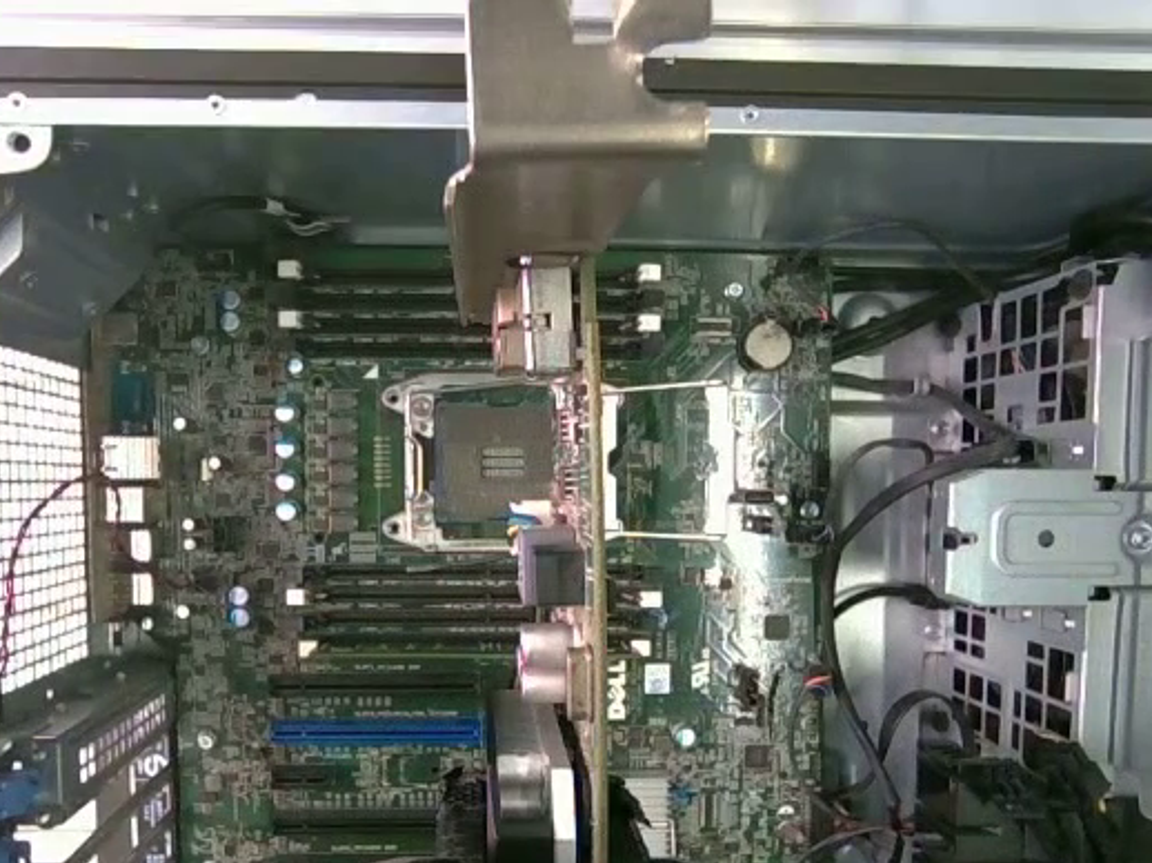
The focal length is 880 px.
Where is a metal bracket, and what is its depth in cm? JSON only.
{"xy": [1046, 539], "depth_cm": 30.3}
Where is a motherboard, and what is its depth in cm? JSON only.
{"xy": [339, 479], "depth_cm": 37.3}
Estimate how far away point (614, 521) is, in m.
0.373
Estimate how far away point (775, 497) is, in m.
0.371
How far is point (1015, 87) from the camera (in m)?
0.225
